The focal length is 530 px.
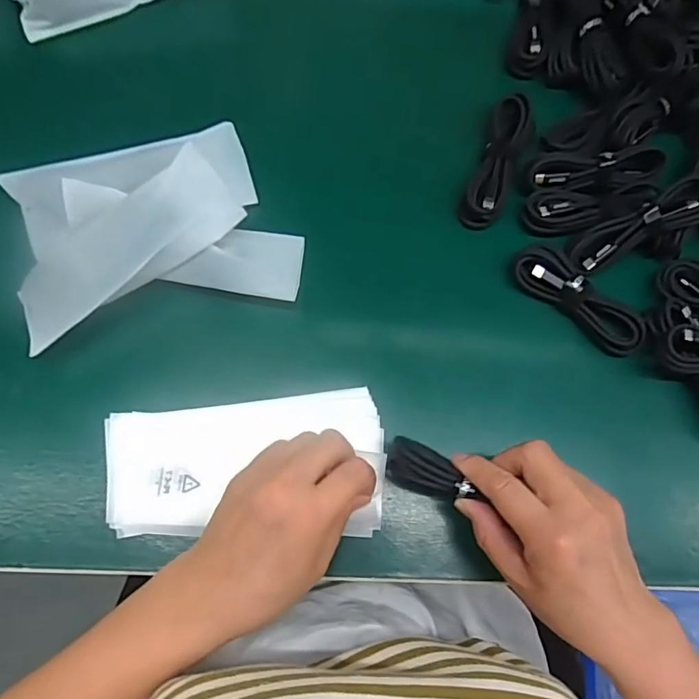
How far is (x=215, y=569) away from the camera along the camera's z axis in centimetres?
28.0

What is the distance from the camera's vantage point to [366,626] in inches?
12.81

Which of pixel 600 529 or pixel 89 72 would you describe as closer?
pixel 600 529

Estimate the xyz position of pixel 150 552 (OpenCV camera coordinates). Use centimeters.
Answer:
(-12.5, 13.0, 33.5)

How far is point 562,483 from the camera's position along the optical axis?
275 millimetres

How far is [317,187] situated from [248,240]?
0.398ft

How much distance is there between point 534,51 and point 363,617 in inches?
17.50

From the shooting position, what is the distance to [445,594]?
1.312 ft

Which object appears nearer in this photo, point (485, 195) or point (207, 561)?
point (207, 561)

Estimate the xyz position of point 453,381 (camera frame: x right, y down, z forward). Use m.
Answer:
(0.077, 0.025, 0.382)

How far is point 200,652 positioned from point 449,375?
0.236 metres

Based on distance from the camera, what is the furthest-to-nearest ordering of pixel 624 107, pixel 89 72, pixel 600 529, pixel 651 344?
1. pixel 89 72
2. pixel 624 107
3. pixel 651 344
4. pixel 600 529

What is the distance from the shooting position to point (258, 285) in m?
0.369

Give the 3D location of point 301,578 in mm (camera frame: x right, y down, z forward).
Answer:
(-26, 127, 282)

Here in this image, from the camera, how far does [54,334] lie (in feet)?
1.154

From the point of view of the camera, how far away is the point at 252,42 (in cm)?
53.0

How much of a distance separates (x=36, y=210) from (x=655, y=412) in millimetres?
452

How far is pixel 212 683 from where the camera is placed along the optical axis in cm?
22.9

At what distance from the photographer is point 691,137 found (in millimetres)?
426

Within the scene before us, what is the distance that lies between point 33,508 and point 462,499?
10.55 inches

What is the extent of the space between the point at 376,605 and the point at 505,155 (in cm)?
34.8

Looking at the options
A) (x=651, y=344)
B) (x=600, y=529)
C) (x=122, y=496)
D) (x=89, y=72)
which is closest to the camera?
(x=600, y=529)

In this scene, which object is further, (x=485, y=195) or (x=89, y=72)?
(x=89, y=72)
